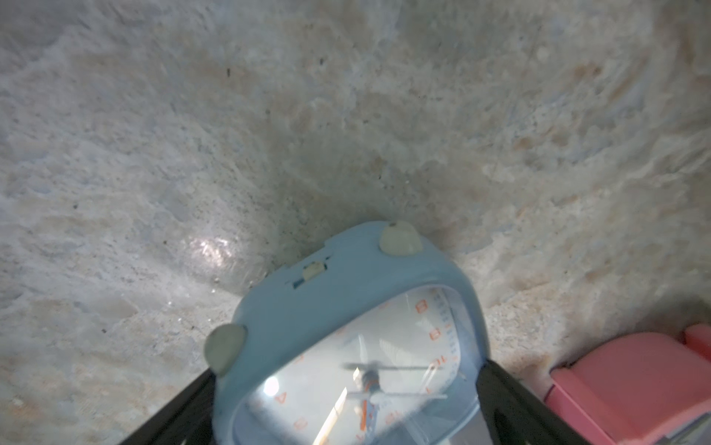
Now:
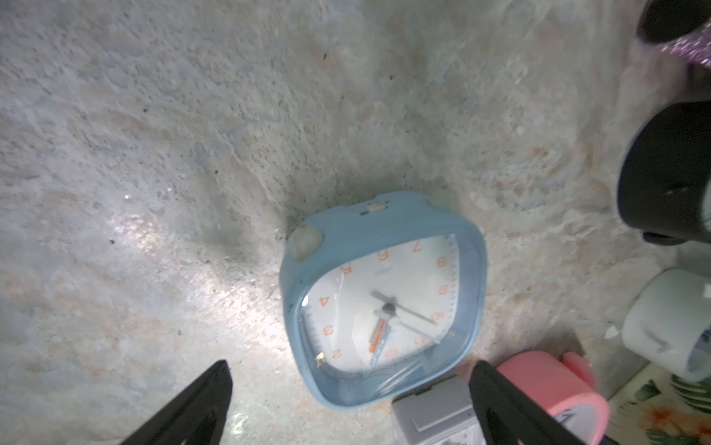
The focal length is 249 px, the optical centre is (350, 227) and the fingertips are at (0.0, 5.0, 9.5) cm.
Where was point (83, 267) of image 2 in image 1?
[91, 357]
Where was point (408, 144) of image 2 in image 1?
[372, 136]
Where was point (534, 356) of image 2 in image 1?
[633, 342]
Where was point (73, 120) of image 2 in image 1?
[23, 238]
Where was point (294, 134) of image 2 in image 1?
[228, 176]
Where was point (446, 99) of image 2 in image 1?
[409, 56]
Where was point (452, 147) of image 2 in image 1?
[437, 118]
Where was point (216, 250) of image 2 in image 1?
[196, 315]
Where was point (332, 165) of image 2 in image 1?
[284, 194]
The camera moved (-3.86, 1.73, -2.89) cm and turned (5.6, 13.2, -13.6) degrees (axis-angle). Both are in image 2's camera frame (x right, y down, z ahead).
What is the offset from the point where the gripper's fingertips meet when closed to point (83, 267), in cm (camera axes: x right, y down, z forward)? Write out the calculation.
In image 1: (91, 357)
Lens distortion: small
Without the rotation = (91, 357) rotated by (-5.6, -13.2, 13.6) degrees = (-138, 344)
Shift in x = -138 − 83 = -221 px
Pixels from centre = -138 − 350 = -488 px
Depth = (focal length × move right − pixels from centre × move ahead) / shift = (249 × (-3.86) − (-488) × (-2.89)) / (-221) = (-961.14 − 1410.32) / (-221) = -2371.46 / (-221) = 10.7 cm
Right of the camera = (x − centre x) × depth / focal length = (83 − 350) × 10.7 / 249 = -11.5 cm
Down from the camera = (y − centre y) × depth / focal length = (267 − 227) × 10.7 / 249 = 1.7 cm
From the fingertips = (right, down, depth) − fingertips = (-11.5, 1.7, 10.7) − (0.0, 5.0, 9.5) = (-11.5, -3.3, 1.2) cm
Between the fingers? no
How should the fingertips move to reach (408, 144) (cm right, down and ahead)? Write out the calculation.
In image 1: (372, 136)
Lens distortion: small
Without the rotation = (372, 136) rotated by (-5.6, -13.2, 13.6) degrees = (332, 164)
Shift in x = 332 − 408 = -76 px
Pixels from centre = 332 − 350 = -18 px
Depth = (focal length × move right − pixels from centre × move ahead) / shift = (249 × (-3.86) − (-18) × (-2.89)) / (-76) = (-961.14 − 52.02) / (-76) = -1013.16 / (-76) = 13.3 cm
Right of the camera ≈ 3.1 cm
Down from the camera ≈ -4.1 cm
From the fingertips = (right, down, depth) − fingertips = (3.1, -4.1, 13.3) − (0.0, 5.0, 9.5) = (3.1, -9.1, 3.8) cm
Between the fingers? no
